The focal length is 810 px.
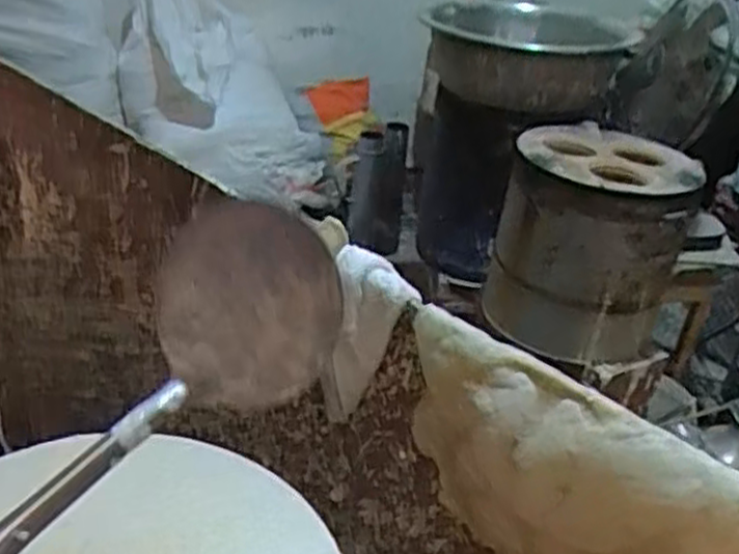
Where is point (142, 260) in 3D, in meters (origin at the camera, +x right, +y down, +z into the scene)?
(-0.324, -0.023, 1.146)

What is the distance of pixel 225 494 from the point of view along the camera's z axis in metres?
0.71

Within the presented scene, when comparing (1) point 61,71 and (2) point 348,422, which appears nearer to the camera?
(2) point 348,422

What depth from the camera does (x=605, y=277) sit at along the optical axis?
160.3 cm

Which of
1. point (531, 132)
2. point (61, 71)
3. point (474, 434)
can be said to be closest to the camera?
point (474, 434)

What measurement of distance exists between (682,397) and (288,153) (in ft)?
5.09

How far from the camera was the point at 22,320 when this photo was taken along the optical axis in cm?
144.1

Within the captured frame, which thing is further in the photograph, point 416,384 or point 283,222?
point 416,384

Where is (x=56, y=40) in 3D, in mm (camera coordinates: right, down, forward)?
(-993, -750, 2533)

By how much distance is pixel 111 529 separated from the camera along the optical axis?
67.1 cm

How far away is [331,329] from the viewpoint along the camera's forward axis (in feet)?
1.19

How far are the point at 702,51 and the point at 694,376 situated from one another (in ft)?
3.53

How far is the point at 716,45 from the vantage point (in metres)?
1.88

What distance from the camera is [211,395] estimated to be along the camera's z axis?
379 millimetres

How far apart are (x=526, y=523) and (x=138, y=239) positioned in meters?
0.68

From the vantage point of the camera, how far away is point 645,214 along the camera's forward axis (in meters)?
1.54

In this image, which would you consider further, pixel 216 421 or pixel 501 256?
pixel 501 256

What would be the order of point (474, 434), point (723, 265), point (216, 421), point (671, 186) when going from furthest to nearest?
1. point (723, 265)
2. point (671, 186)
3. point (216, 421)
4. point (474, 434)

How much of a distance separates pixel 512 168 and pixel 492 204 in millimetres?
149

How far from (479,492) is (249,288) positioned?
0.42 metres

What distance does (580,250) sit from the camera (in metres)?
1.57

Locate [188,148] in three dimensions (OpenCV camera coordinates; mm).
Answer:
(-627, -444, 2781)

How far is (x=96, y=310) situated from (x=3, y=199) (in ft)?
1.03
